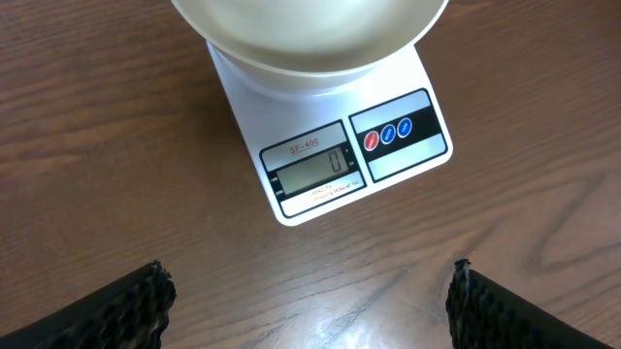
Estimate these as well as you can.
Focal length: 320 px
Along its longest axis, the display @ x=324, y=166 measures 5.1 cm.
